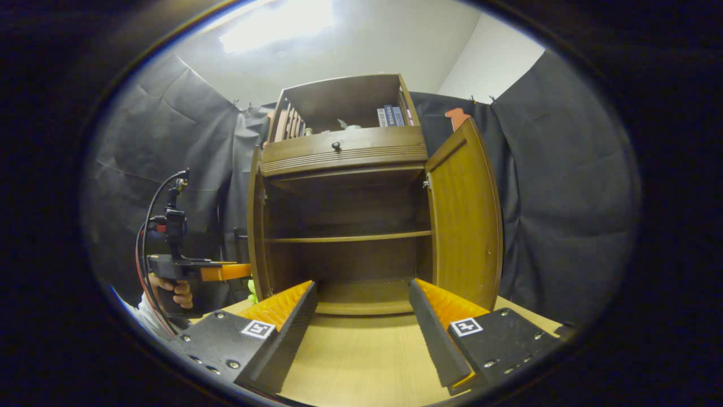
point-to-point distance the shoe cabinet at (344, 215)–the surface at (345, 207) = 4.1 cm
estimated depth of the shoe cabinet at (344, 215) = 87.9 cm
Euclidean the surface at (382, 256)–the surface at (469, 210) = 64.9 cm
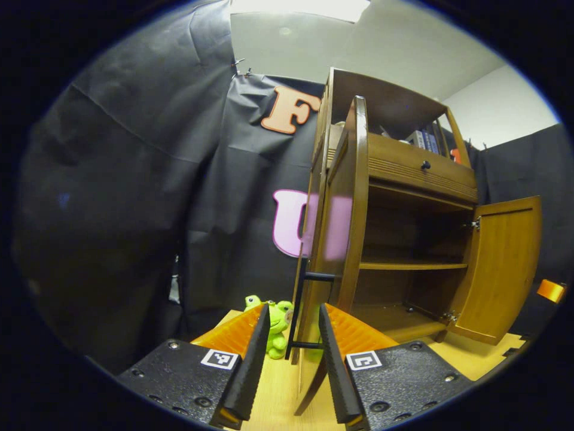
point-to-point distance the surface at (277, 296)–the surface at (214, 248) = 34.5 cm
estimated depth of the surface at (339, 337) = 8.4 cm
Euclidean the surface at (294, 111)–the surface at (339, 337) = 99.5 cm
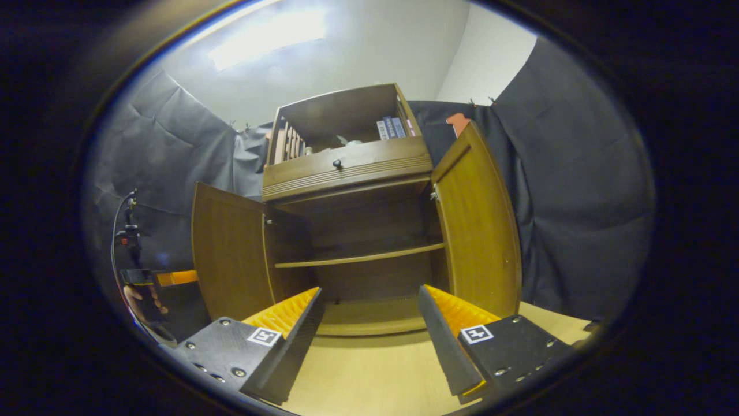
point-to-point distance the brown wooden double-door shoe cabinet at (352, 231)–the small dark round knob at (336, 163) = 44.3 cm
estimated depth of the small dark round knob at (336, 163) = 51.3 cm
Euclidean the surface at (260, 228)–the surface at (353, 307) = 57.6 cm
